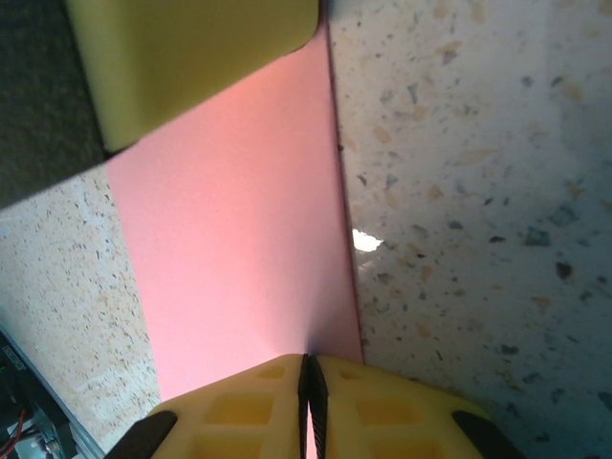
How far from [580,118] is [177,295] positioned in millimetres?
118

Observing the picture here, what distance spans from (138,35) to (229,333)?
0.09 meters

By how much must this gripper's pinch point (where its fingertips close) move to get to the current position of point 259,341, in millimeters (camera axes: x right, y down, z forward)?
(-15, -4, 13)

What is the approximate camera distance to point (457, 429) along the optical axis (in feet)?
0.19

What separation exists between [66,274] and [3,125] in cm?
18.5

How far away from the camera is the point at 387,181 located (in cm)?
6.4

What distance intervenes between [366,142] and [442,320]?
0.03m

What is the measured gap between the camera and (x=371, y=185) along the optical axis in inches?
2.63

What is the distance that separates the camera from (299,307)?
0.297ft

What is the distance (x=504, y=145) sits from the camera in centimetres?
5.2

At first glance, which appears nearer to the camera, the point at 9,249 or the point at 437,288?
the point at 437,288

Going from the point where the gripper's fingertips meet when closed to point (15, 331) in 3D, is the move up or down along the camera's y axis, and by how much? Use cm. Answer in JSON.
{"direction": "down", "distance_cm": 5.4}

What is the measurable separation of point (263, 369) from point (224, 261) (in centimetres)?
3.5

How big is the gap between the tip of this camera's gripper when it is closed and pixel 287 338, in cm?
1.1

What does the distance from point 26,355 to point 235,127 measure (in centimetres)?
38.2

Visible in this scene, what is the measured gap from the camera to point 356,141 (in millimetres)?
66

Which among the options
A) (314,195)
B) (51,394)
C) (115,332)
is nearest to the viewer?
(314,195)

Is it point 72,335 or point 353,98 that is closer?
point 353,98

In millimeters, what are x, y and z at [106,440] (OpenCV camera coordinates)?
(-138, 142, 255)

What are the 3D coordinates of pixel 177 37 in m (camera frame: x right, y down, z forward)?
(-0.014, -0.021, 0.040)

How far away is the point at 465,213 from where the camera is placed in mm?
58

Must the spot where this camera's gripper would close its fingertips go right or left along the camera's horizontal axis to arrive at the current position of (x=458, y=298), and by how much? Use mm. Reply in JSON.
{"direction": "right", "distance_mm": 24}

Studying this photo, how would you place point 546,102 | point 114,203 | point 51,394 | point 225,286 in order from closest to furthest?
point 546,102
point 225,286
point 114,203
point 51,394

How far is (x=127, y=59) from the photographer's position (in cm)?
3.8

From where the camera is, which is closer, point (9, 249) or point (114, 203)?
point (114, 203)

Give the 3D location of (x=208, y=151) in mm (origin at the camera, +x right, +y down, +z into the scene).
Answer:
(-25, -20, 93)

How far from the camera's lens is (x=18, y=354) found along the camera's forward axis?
0.36 meters
